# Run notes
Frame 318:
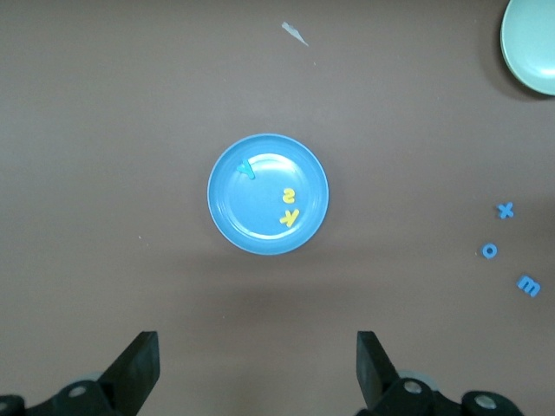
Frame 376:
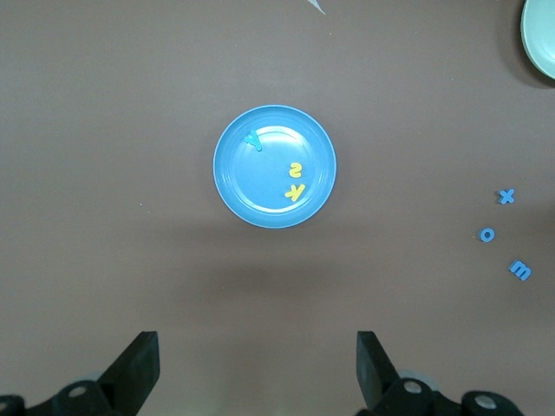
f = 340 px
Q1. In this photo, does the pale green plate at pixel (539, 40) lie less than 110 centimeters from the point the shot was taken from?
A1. Yes

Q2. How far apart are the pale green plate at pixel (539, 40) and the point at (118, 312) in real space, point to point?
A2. 83.9 centimeters

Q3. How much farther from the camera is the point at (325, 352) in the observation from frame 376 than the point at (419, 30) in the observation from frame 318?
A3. 8.2 centimeters

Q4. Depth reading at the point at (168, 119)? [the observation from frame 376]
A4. 54.2 centimeters

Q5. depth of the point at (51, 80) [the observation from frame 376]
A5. 52.5 centimeters

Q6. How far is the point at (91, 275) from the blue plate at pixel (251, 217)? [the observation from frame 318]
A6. 30.1 centimeters

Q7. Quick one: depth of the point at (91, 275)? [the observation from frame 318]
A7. 58.4 centimeters

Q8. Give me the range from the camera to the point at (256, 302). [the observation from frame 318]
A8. 58.9 centimeters

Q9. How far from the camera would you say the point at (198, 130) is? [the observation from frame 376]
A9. 54.7 centimeters

